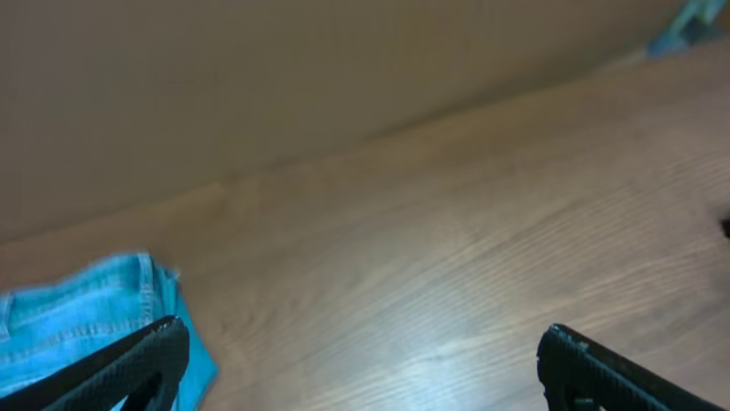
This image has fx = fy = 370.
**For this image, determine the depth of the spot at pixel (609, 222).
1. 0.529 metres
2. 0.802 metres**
1

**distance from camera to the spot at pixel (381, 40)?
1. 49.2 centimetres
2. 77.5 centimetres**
1

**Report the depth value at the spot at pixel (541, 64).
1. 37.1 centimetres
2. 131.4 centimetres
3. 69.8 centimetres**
3

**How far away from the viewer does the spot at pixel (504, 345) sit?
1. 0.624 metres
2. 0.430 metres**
2

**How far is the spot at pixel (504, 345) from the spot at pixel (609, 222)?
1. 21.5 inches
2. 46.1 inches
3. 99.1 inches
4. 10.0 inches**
4

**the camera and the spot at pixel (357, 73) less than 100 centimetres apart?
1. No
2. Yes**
2

